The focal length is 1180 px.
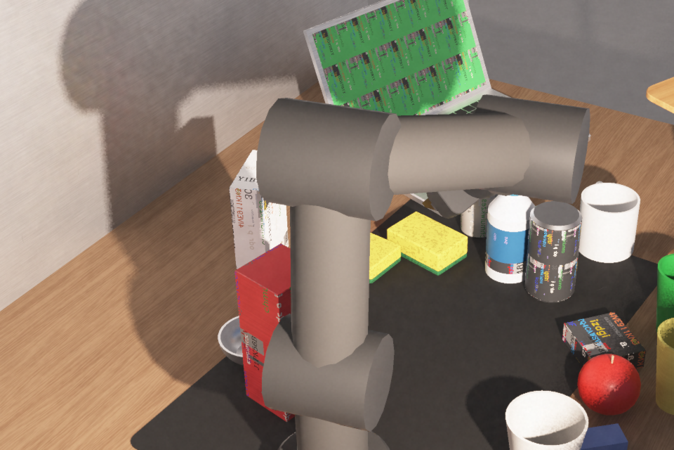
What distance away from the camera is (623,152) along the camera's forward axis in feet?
6.143

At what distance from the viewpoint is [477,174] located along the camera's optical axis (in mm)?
1153

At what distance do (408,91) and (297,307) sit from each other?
0.856 metres

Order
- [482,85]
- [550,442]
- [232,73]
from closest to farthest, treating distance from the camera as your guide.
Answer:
[550,442], [232,73], [482,85]

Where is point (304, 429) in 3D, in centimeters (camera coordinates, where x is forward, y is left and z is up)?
(121.6, 3.4, -21.1)

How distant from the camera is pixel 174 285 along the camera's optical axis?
5.289 feet

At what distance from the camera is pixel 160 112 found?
1.747 metres

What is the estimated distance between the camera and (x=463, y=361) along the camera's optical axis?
146.4 centimetres

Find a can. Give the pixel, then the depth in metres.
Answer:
(552,251), 1.506 metres

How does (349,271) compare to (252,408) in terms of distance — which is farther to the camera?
(252,408)

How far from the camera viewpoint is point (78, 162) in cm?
162.4

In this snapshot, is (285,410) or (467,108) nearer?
(285,410)

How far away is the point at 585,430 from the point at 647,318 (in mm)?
337

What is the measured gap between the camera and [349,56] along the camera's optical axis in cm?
186.1

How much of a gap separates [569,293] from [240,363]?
17.54 inches

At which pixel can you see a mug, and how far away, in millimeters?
[608, 228], 1596 millimeters

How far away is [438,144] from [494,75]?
303.7 centimetres

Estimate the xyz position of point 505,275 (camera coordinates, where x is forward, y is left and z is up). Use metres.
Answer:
(1.587, -0.227, -0.068)

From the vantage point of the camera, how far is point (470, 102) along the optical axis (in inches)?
78.73
